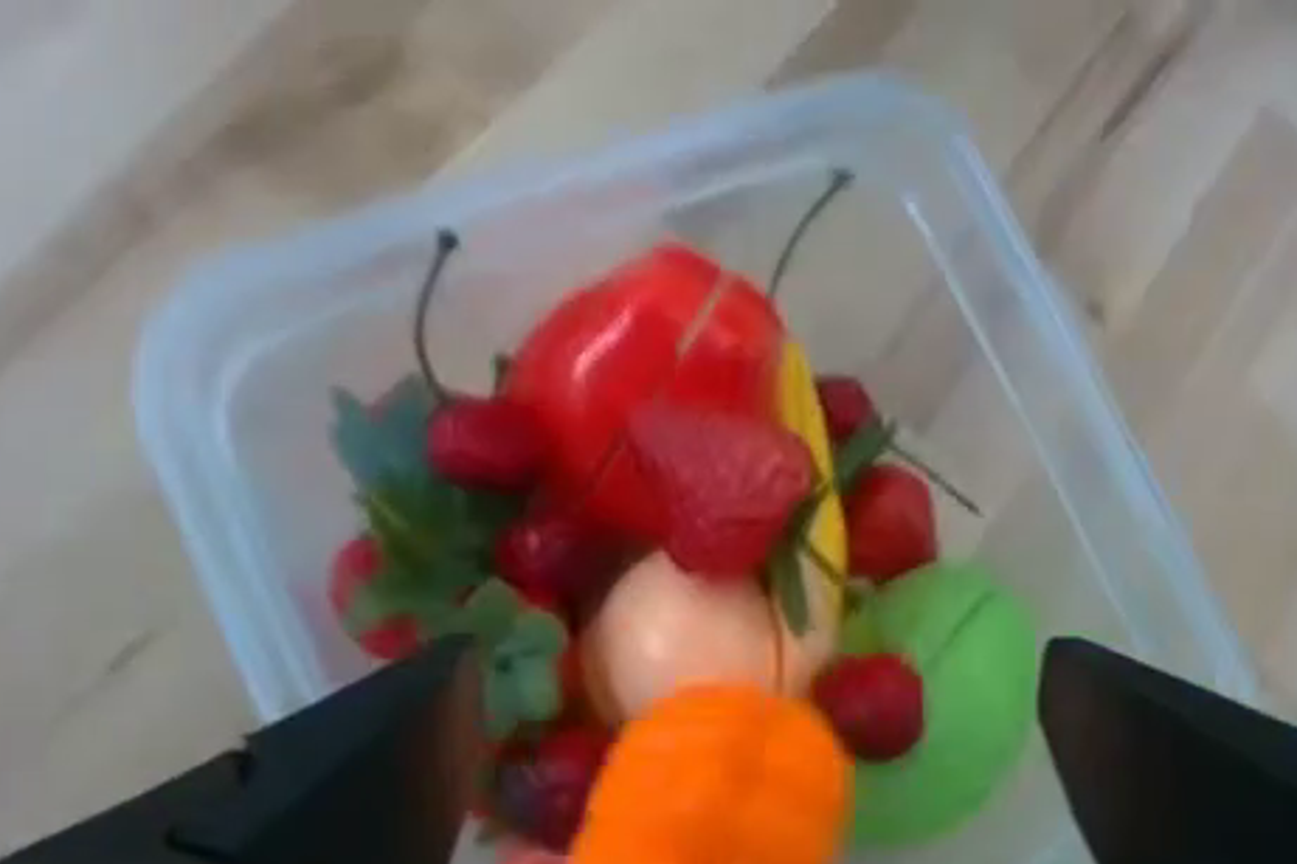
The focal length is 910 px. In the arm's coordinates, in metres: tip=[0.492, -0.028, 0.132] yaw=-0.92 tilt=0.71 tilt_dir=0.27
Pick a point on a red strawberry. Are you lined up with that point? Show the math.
Red strawberry: at (873, 688)
Where the gripper would land if lowered vertically: (655, 710)
Gap right in the picture ≈ 0.044 m
Gap up in the picture ≈ 0.005 m
Picture right, in the arm's axes = (cos(yaw), sin(yaw)) = (cos(-0.92), sin(-0.92)) = (0.606, -0.796)
Picture up, in the arm's axes = (-sin(yaw), cos(yaw)) = (0.796, 0.606)
Move = gap right * picture right + gap up * picture up = 0.044 * (0.606, -0.796) + 0.005 * (0.796, 0.606) = (0.031, -0.032) m
Target = tip + move = (0.492, -0.028) + (0.031, -0.032) = (0.523, -0.060) m
Length of the move = sqrt(0.031^2 + (-0.032)^2) = 0.045 m
Lined up (within 0.02 m)? 0.045 >= 0.02, so no
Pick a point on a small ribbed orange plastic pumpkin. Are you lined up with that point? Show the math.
Small ribbed orange plastic pumpkin: at (704, 854)
Where the gripper would land if lowered vertically: (655, 710)
Gap right in the picture ≈ 0.005 m
Gap up in the picture ≈ -0.023 m
Picture right, in the arm's axes = (cos(yaw), sin(yaw)) = (cos(-0.92), sin(-0.92)) = (0.606, -0.796)
Picture up, in the arm's axes = (-sin(yaw), cos(yaw)) = (0.796, 0.606)
Move = gap right * picture right + gap up * picture up = 0.005 * (0.606, -0.796) + (-0.023) * (0.796, 0.606) = (-0.015, -0.018) m
Target = tip + move = (0.492, -0.028) + (-0.015, -0.018) = (0.477, -0.046) m
Length of the move = sqrt((-0.015)^2 + (-0.018)^2) = 0.023 m
Lined up (within 0.02 m)? 0.023 >= 0.02, so no
